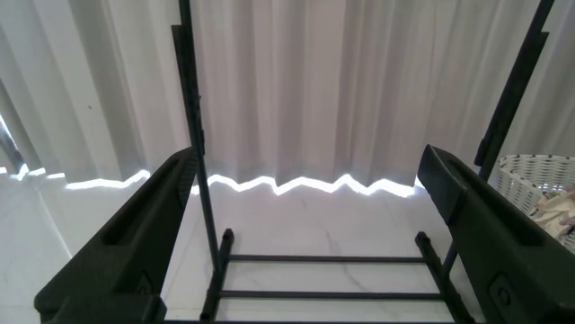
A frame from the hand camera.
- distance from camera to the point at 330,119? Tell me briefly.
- About 1.26 m.
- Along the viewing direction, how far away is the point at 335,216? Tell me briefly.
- The depth is 1.22 m.
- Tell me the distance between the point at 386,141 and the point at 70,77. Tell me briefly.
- Somewhere around 1.36 m.
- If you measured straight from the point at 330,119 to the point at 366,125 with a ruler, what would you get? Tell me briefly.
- About 0.16 m.
